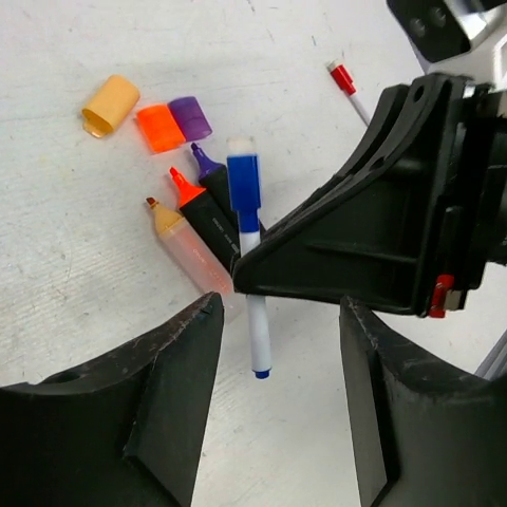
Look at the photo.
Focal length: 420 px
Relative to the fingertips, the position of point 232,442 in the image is lower.
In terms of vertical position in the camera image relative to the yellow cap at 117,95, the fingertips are further down.
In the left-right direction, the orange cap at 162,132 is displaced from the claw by 3.7 inches to the left.
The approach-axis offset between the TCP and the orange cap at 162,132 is 7.2 inches.
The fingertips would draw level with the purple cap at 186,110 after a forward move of 8.2 inches.
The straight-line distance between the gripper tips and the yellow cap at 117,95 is 8.7 inches.
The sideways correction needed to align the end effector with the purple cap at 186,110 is 3.1 inches to the left.
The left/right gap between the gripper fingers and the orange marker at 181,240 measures 3.0 inches to the left.
